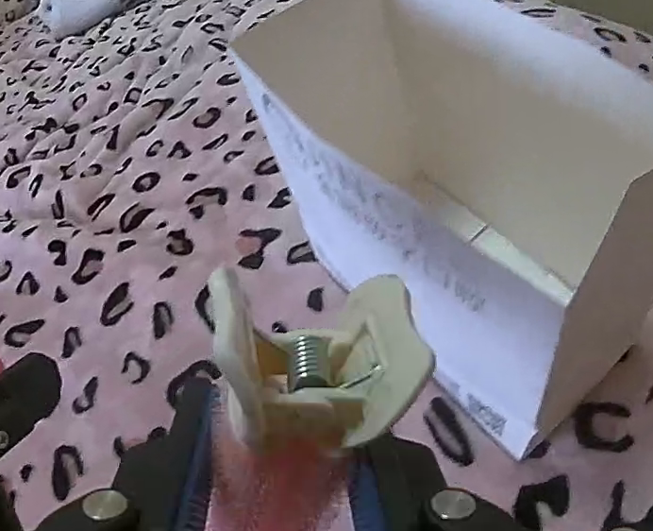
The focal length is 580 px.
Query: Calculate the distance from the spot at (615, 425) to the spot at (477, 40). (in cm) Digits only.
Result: 21.8
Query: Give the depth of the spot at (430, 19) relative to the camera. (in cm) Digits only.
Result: 28.0
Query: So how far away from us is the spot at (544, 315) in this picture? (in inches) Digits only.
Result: 6.7
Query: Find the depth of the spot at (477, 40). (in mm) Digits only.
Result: 262
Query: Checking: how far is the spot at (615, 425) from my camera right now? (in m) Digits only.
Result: 0.287
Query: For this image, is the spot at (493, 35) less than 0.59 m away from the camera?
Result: Yes
